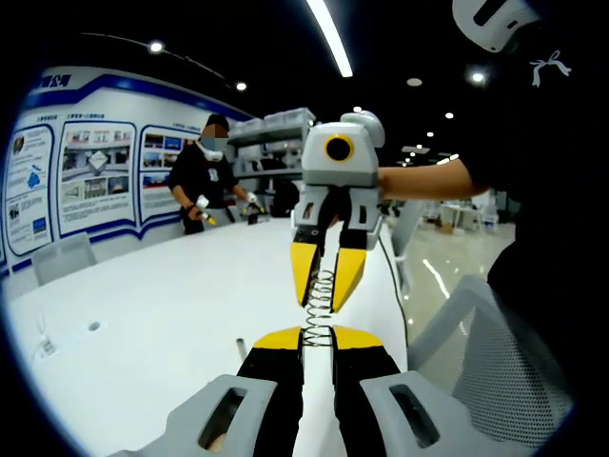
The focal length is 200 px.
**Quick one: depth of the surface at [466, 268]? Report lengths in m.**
From the viewpoint of this photo, the surface at [466, 268] is 2.343 m away.

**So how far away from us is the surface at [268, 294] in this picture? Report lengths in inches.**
Measured from the camera, the surface at [268, 294] is 19.1 in away.

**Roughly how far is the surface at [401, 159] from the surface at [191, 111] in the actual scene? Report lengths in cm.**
As the crow flies, the surface at [401, 159] to the surface at [191, 111] is 564.7 cm.

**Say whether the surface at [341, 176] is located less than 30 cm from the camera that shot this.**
Yes

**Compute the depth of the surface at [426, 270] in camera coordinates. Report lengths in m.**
Looking through the camera, the surface at [426, 270] is about 2.434 m away.

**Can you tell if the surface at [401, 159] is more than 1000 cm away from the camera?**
No

